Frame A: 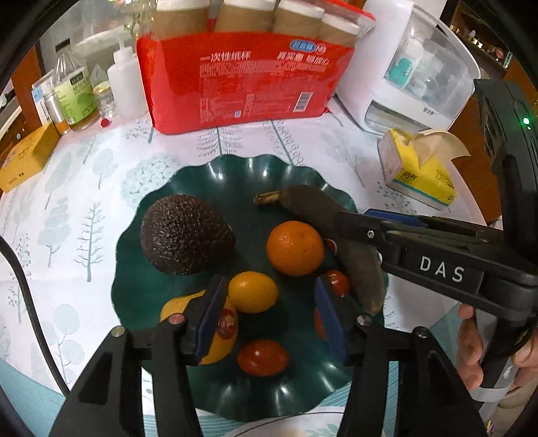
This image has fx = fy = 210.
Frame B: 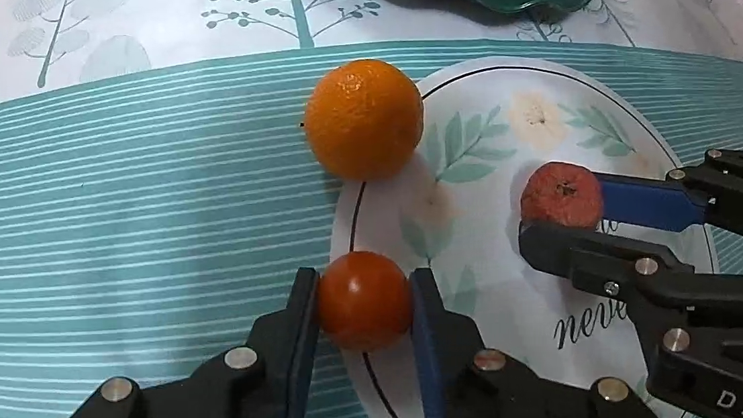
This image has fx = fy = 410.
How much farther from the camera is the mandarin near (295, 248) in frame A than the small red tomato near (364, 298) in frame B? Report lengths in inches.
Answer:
2.0 inches
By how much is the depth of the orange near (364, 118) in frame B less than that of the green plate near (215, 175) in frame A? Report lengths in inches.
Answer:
3.1 inches
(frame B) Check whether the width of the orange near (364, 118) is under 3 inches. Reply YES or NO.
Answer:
YES
